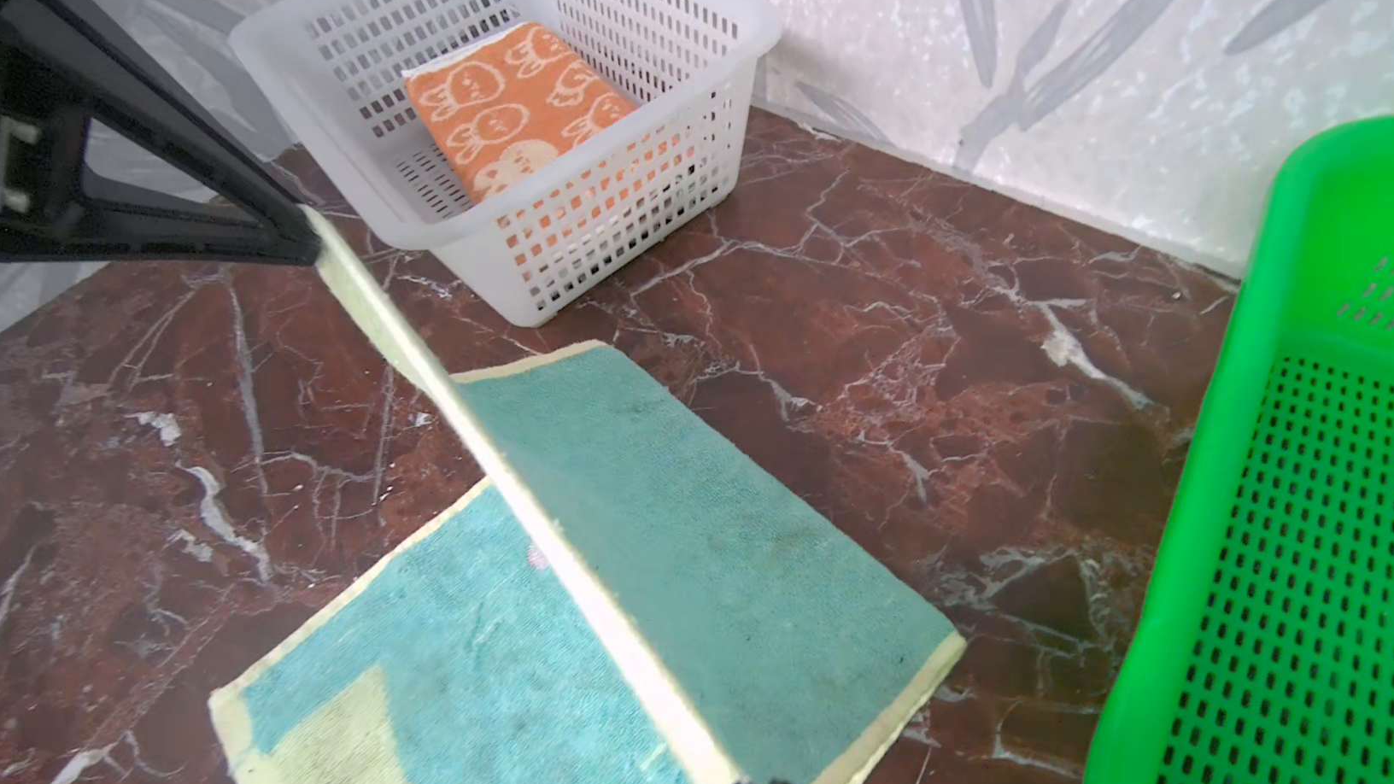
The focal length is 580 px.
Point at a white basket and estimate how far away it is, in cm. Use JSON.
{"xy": [670, 32], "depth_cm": 42.2}
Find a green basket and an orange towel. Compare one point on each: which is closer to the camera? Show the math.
Green basket: at (1343, 779), depth ≈ 22.1 cm
Orange towel: at (512, 99), depth ≈ 46.6 cm
Comparison: 22.1 < 46.6
Closer to the camera: green basket
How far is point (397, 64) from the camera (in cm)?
48.7
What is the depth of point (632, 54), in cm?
46.4
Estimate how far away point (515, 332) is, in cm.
39.5
